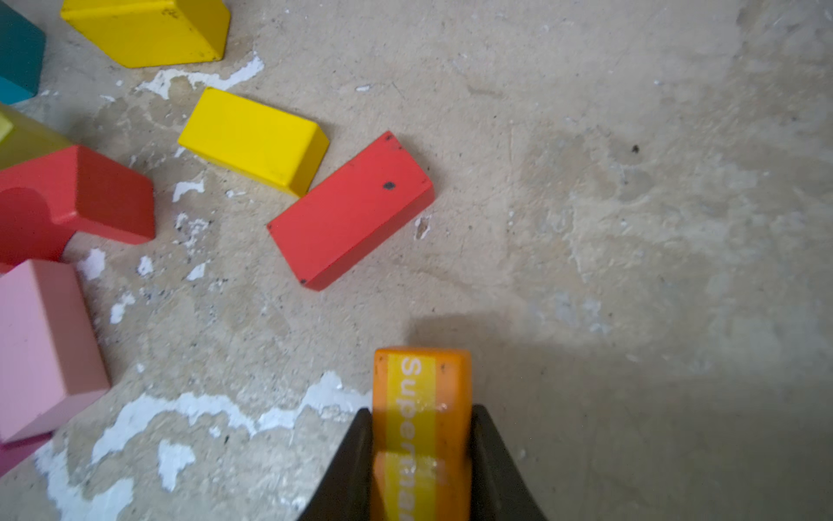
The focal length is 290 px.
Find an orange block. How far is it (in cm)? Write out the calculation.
Pixel: (421, 379)
Endpoints: (373, 433), (469, 436)
Size in pixels = √((469 - 373)² + (436 - 433)²) = 96 px
Actual size ≈ 2.8 cm
Depth = focal length · actual size / size in pixels = 290 · 2.8 / 96 = 8.5 cm
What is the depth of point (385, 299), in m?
0.117
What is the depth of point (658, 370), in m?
0.101
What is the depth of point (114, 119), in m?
0.152
